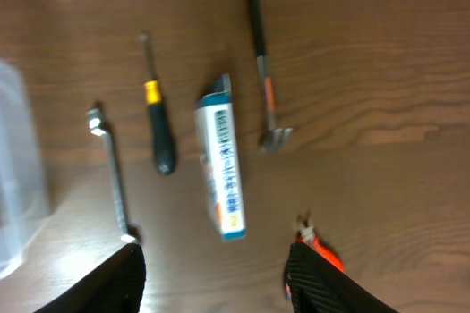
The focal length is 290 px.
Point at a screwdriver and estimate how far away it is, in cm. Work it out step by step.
Pixel: (165, 148)
Edges: (148, 32), (167, 174)
Apparent span = sqrt((167 - 148)**2 + (174 - 32)**2) = 143 px
Physical span ~ 15.2 cm
Distance = focal length * physical span / apparent span = 290 * 15.2 / 143 = 30.8 cm
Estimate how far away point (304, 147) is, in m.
0.35
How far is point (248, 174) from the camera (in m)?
0.34
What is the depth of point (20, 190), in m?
0.30
